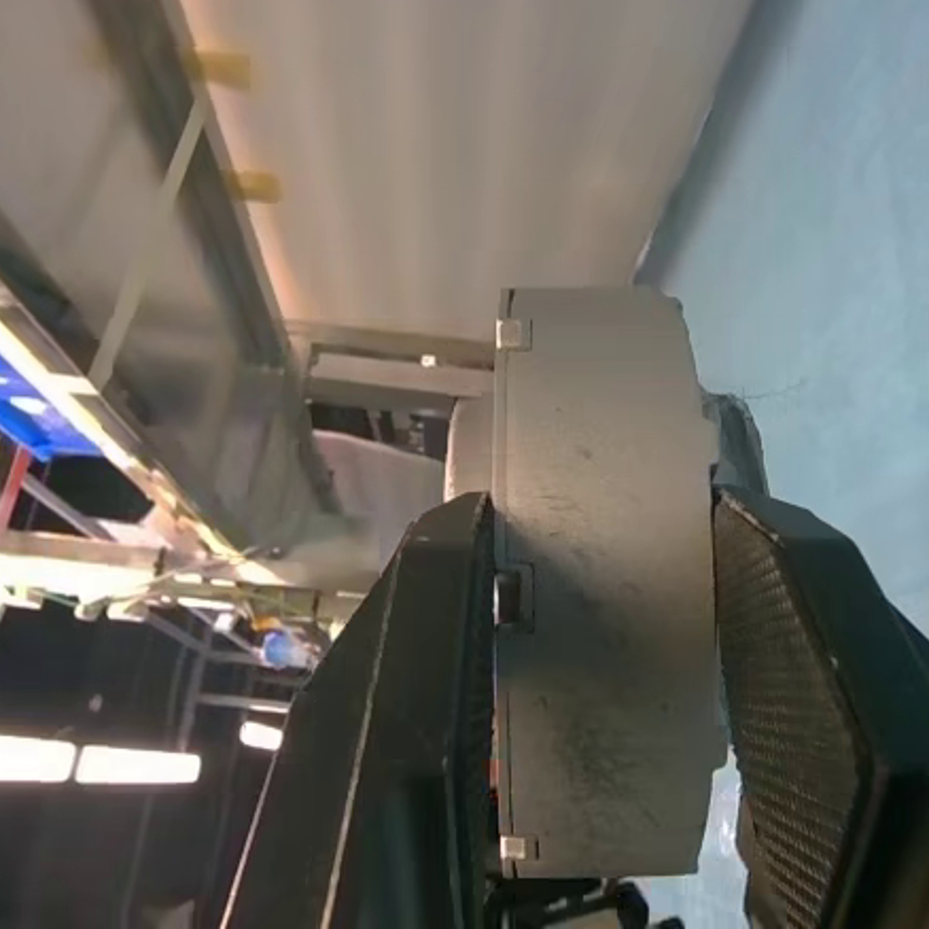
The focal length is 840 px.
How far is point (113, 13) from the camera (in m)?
0.533
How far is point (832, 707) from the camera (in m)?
0.064
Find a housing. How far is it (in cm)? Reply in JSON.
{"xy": [601, 609], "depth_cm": 9.2}
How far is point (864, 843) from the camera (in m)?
0.061
